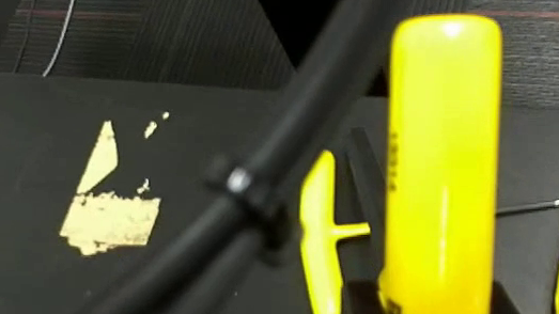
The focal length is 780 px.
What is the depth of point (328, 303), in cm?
31.5
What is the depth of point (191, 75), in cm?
134.9
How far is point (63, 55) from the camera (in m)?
1.472
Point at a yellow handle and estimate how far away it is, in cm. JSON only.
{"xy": [445, 55], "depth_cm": 13.7}
